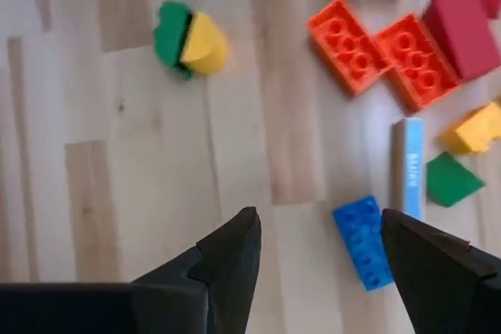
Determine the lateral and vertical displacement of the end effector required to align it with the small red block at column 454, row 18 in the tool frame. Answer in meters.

Right: 0.098 meters; up: 0.081 meters.

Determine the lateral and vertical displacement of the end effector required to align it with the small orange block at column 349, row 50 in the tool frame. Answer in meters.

Right: 0.029 meters; up: 0.060 meters.

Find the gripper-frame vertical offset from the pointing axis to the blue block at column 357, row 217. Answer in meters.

Down: 0.054 meters.

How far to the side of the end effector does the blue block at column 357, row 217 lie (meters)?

Right: 0.034 meters.

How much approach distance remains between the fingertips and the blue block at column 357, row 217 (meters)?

0.098 meters.

